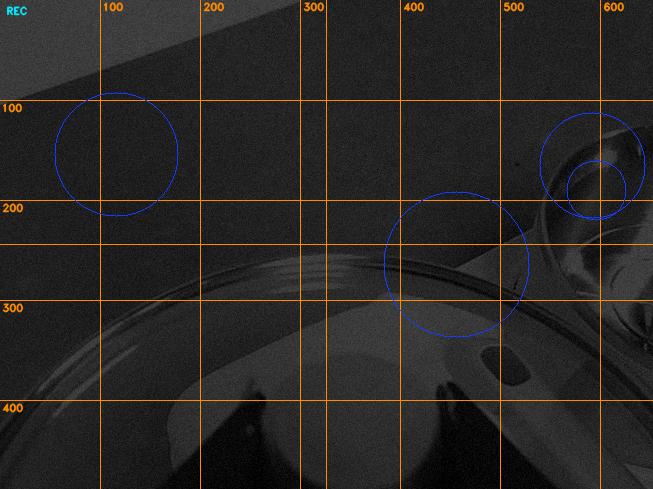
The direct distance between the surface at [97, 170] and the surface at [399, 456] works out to 49.1 cm.
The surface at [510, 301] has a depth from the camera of 18.3 cm.
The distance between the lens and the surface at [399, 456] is 10.3 cm.
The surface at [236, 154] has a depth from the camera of 55.5 cm.
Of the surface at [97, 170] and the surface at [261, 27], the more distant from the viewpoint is the surface at [261, 27].
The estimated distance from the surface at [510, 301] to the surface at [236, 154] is 40.1 cm.
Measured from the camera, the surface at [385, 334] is 18.5 cm away.
